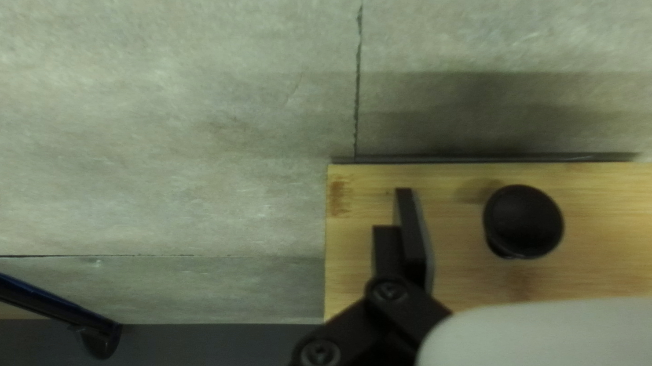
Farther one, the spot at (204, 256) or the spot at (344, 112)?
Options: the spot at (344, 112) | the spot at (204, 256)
the spot at (204, 256)
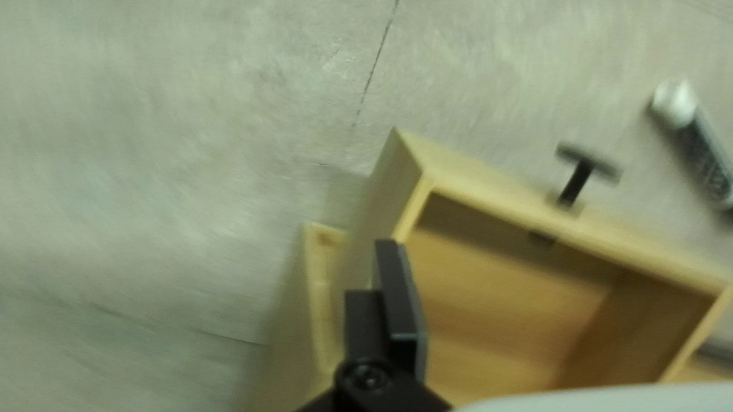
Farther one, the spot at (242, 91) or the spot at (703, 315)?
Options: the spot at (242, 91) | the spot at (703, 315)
the spot at (242, 91)
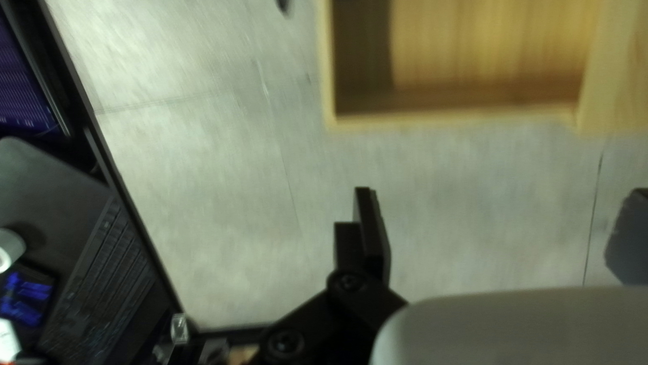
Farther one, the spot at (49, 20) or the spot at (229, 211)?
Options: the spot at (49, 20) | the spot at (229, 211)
the spot at (229, 211)
